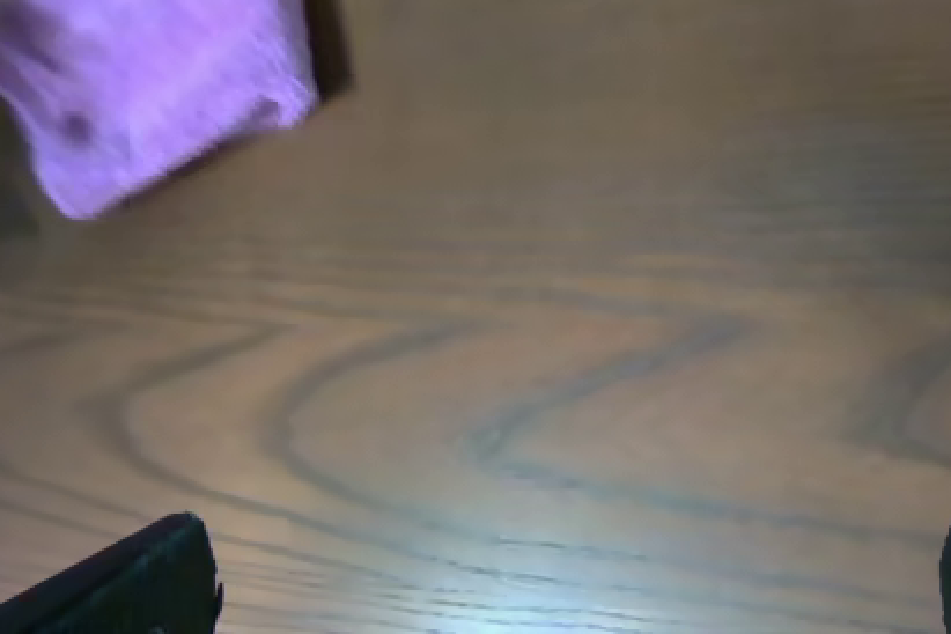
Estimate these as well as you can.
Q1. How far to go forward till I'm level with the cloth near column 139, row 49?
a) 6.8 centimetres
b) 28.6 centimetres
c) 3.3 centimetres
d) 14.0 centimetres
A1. b

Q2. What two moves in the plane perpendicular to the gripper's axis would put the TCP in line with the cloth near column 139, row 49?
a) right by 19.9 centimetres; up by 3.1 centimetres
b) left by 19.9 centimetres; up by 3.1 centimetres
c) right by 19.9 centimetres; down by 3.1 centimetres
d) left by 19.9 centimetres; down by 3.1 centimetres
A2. b

